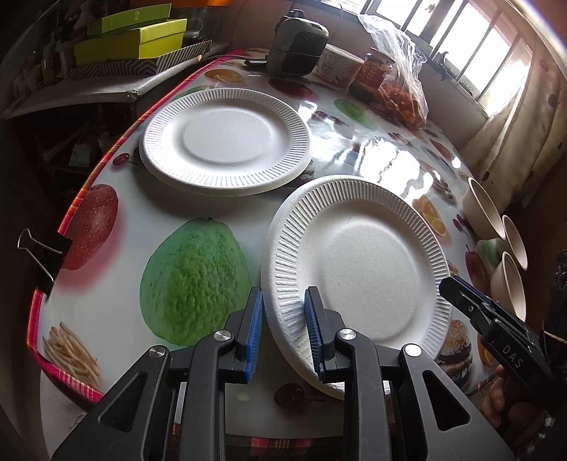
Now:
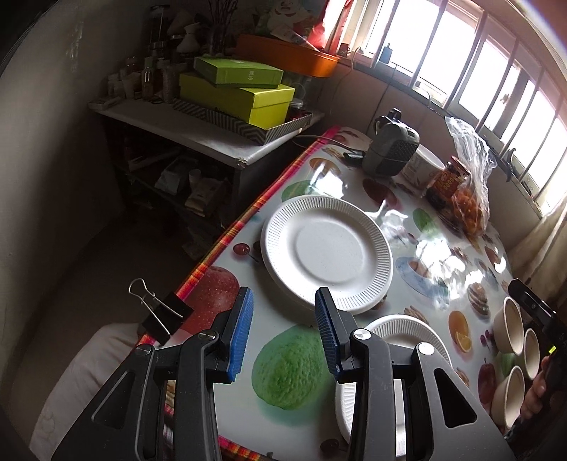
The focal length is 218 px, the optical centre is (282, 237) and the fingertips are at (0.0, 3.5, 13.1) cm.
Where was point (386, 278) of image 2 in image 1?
[304, 148]
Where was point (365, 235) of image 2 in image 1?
[271, 115]
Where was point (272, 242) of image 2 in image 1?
[153, 139]
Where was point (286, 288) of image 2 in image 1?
[171, 180]
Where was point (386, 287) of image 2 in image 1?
[307, 158]
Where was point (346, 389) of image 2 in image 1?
[281, 294]
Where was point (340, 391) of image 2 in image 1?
[272, 298]
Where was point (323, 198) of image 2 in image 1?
[214, 90]
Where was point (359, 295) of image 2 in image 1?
[270, 169]
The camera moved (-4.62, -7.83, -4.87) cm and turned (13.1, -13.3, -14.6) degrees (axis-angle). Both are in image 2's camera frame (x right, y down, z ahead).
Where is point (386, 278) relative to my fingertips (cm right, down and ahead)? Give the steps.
In image 1: (304, 148)
Lens distortion: too large to triangulate
Estimated depth ≈ 25.0 cm
Right of the camera ≈ 13.1 cm
Down from the camera ≈ 5.1 cm
From the fingertips = (right, down, depth) - fingertips = (13.1, 5.1, 25.0) - (0.0, 3.5, 13.1) = (13.1, 1.6, 11.9) cm
Between the fingers? no
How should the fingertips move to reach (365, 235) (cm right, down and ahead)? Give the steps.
In image 1: (271, 115)
Lens distortion: too large to triangulate
Estimated depth ≈ 29.4 cm
Right of the camera ≈ 11.8 cm
Down from the camera ≈ -0.3 cm
From the fingertips = (right, down, depth) - fingertips = (11.8, -0.3, 29.4) - (0.0, 3.5, 13.1) = (11.8, -3.8, 16.3) cm
Between the fingers? no
